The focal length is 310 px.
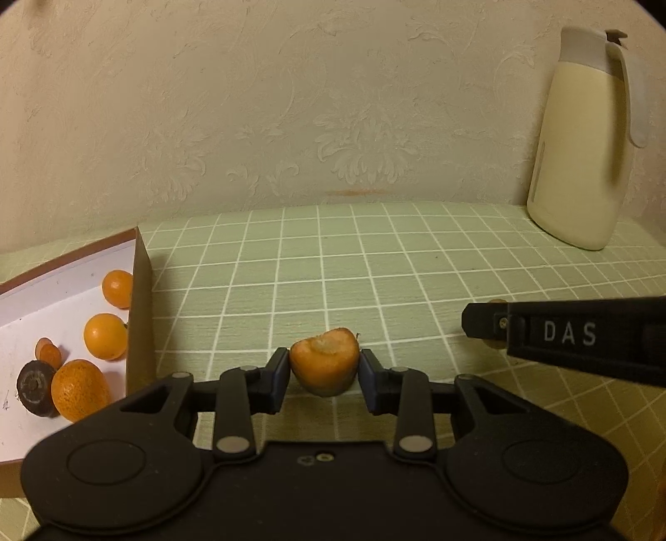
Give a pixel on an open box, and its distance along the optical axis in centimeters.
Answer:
[139, 299], 18.6 centimeters

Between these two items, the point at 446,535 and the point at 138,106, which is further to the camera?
the point at 138,106

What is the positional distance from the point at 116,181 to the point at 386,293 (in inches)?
14.58

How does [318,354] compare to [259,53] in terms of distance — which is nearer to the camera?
[318,354]

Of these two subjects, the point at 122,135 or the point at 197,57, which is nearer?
the point at 197,57

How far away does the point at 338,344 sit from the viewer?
0.148 metres

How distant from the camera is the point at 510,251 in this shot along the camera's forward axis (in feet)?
0.907

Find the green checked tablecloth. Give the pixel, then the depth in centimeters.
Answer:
(374,266), 26.0 centimeters

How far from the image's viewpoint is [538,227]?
32.3 cm

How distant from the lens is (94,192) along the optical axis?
332mm

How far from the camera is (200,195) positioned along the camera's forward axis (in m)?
0.362

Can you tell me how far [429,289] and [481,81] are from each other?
283 millimetres

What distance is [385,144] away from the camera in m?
0.343

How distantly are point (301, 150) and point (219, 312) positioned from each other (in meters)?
0.220

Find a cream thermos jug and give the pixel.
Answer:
[582, 158]

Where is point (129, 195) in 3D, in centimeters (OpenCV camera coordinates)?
(-26.6, -11.6, 34.5)

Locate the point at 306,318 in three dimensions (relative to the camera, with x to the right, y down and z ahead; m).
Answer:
(-0.015, 0.026, 0.213)

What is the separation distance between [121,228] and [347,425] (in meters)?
0.382

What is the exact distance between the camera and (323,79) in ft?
0.958

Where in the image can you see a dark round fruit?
[35, 387]

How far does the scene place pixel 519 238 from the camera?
29.6 centimetres
